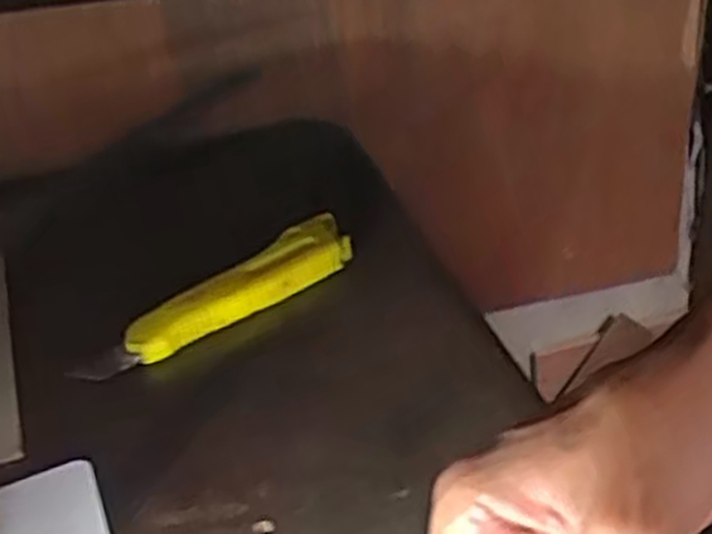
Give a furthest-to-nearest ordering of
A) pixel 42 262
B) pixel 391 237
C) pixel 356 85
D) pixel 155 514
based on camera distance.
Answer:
pixel 356 85 → pixel 391 237 → pixel 42 262 → pixel 155 514

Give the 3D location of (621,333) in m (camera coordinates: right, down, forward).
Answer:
(0.379, 0.094, 1.257)

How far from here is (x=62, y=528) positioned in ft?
1.153

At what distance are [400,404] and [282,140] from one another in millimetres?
330

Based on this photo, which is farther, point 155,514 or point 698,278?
point 698,278

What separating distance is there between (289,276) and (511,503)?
0.769 ft

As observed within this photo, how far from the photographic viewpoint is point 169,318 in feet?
1.472

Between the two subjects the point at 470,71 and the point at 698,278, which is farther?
the point at 698,278

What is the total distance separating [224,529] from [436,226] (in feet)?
2.350

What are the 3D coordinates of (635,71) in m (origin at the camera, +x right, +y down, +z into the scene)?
(0.325, -0.228, 1.023)

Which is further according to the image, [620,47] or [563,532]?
[620,47]

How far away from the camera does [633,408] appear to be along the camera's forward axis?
26.0 cm

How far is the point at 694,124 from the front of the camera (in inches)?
44.42

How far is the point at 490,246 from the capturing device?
1.067m

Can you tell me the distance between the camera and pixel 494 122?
100.4 cm

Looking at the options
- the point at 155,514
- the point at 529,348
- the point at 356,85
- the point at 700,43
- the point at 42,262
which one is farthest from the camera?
the point at 529,348

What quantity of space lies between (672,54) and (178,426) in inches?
33.67

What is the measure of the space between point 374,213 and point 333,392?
16.24 inches

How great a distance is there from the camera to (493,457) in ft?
0.895

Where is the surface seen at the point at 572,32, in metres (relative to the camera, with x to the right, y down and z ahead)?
(0.244, -0.265, 0.994)

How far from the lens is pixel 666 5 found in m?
1.022

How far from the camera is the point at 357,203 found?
0.793 meters

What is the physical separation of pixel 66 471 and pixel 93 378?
0.218 feet
